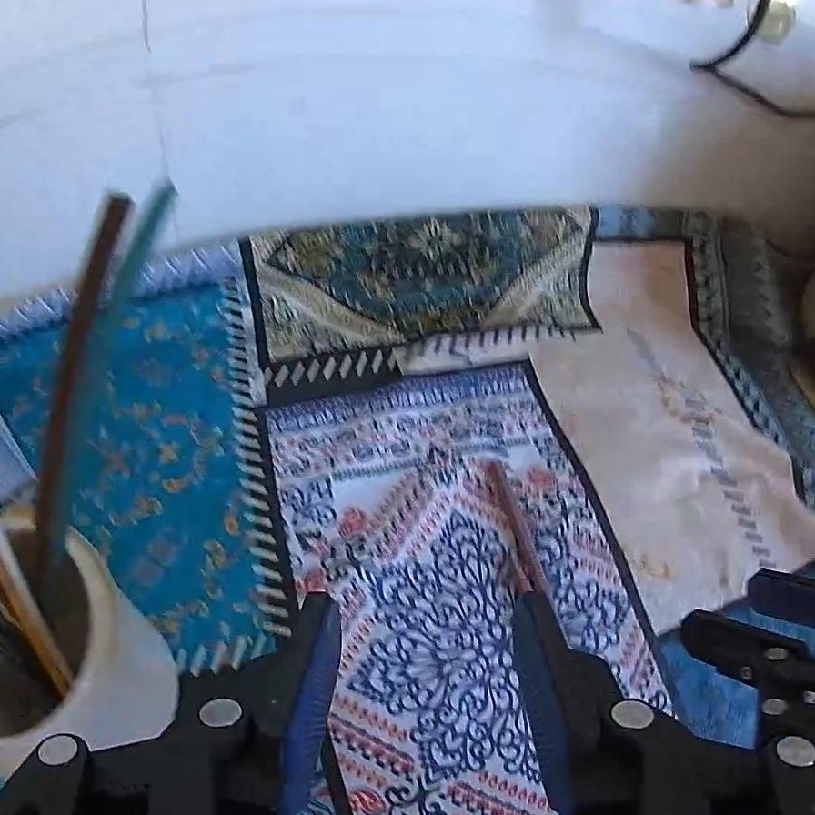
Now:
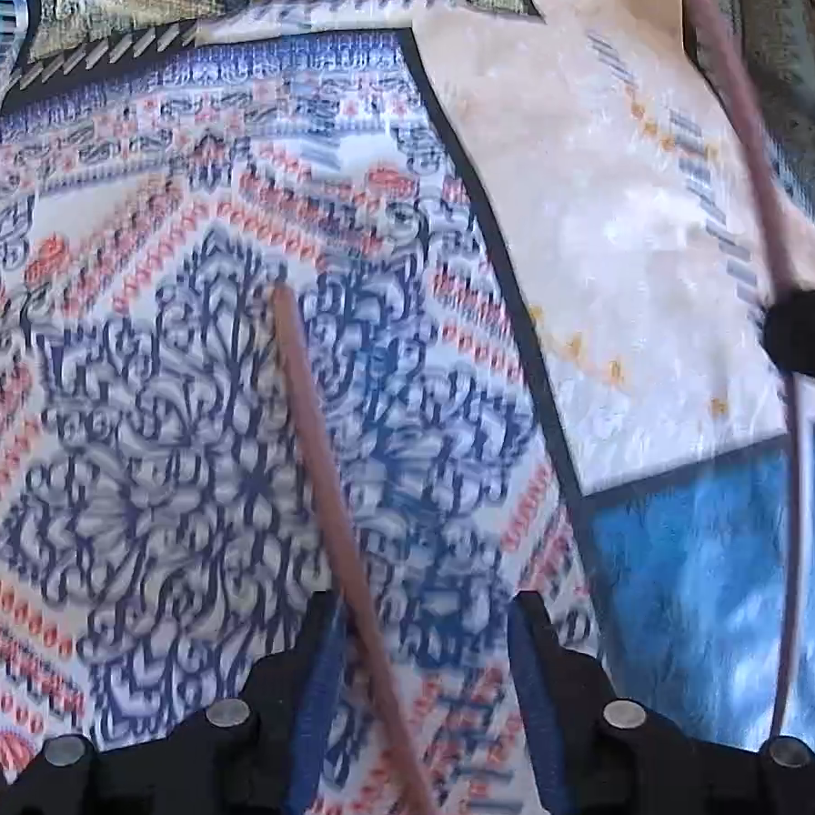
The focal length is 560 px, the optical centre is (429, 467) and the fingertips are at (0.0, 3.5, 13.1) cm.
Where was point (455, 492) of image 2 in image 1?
[595, 641]
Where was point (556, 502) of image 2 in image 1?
[643, 640]
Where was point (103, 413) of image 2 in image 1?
[414, 613]
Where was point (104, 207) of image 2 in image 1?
[382, 493]
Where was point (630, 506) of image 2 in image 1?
[680, 638]
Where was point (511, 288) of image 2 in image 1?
[611, 536]
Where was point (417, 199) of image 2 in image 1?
[557, 491]
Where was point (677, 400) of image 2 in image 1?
[699, 579]
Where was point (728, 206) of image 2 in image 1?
[723, 451]
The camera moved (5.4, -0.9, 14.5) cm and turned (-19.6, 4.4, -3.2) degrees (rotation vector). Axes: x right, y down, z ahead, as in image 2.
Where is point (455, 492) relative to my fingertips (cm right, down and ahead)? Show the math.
Same point in image 1: (595, 641)
Lens distortion: too large to triangulate
Depth ≈ 13.9 cm
Right of the camera = (x - centre x) × depth / focal length = (455 - 429) × 13.9 / 560 = 0.6 cm
Down from the camera = (y - centre y) × depth / focal length = (492 - 467) × 13.9 / 560 = 0.6 cm
From the fingertips = (right, down, depth) - fingertips = (0.6, 0.6, 13.9) - (0.0, 3.5, 13.1) = (0.6, -2.9, 0.8) cm
Between the fingers? no
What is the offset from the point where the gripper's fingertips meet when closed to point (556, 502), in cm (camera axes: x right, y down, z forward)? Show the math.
Same point in image 1: (643, 640)
Lens distortion: too large to triangulate
Depth ≈ 14.4 cm
Right of the camera = (x - centre x) × depth / focal length = (556 - 429) × 14.4 / 560 = 3.3 cm
Down from the camera = (y - centre y) × depth / focal length = (502 - 467) × 14.4 / 560 = 0.9 cm
From the fingertips = (right, down, depth) - fingertips = (3.3, 0.9, 14.4) - (0.0, 3.5, 13.1) = (3.3, -2.6, 1.3) cm
Between the fingers? no
